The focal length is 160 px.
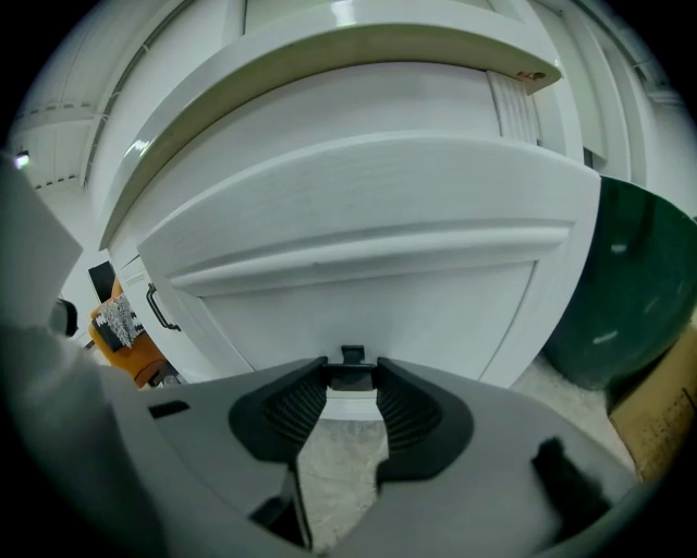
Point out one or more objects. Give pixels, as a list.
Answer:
- panel (370,271)
- small black handle (351,356)
- dark green tub (621,282)

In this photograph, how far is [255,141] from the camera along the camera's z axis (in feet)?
0.399
